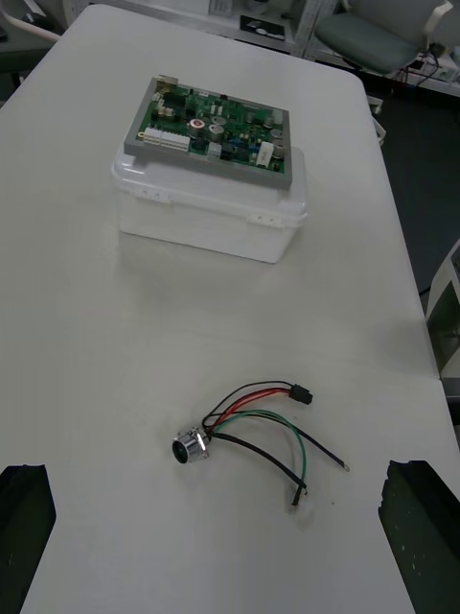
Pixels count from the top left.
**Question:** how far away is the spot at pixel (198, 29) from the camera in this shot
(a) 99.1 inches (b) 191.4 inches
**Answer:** (a) 99.1 inches

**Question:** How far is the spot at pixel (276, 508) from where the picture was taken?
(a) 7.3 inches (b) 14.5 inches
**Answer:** (b) 14.5 inches

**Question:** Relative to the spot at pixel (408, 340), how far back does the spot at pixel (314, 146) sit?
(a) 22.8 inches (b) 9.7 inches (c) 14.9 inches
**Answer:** (b) 9.7 inches

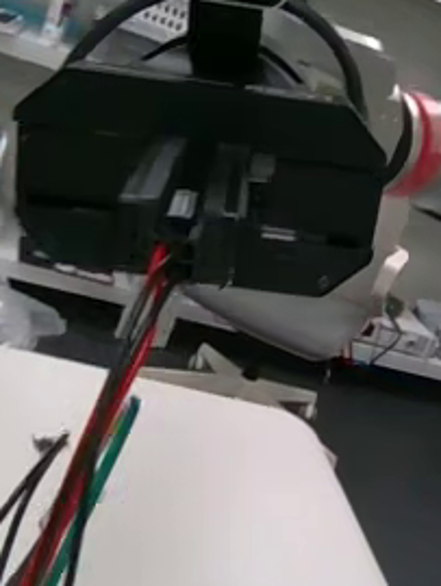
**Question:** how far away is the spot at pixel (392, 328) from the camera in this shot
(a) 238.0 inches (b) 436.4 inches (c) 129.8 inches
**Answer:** (c) 129.8 inches

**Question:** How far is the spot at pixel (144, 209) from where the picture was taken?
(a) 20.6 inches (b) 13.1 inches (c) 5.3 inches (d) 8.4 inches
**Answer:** (d) 8.4 inches

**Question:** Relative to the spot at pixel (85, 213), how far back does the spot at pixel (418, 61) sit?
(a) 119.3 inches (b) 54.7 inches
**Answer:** (a) 119.3 inches

